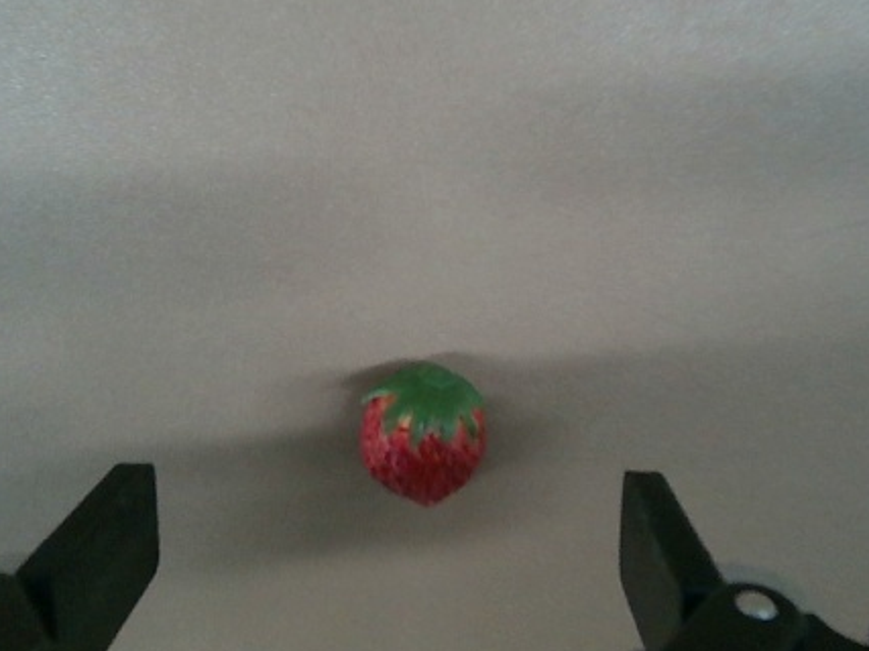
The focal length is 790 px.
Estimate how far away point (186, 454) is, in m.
0.210
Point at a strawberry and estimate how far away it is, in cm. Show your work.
Position in the image: (422, 426)
Edges: (377, 478), (470, 385)
Size in the image = sqrt((470 - 377)^2 + (478 - 385)^2) = 132 px
Physical size: about 3.2 cm
Depth = focal length * physical size / size in the image = 790 * 3.2 / 132 = 19.2 cm
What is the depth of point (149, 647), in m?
0.218
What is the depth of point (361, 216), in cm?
20.2
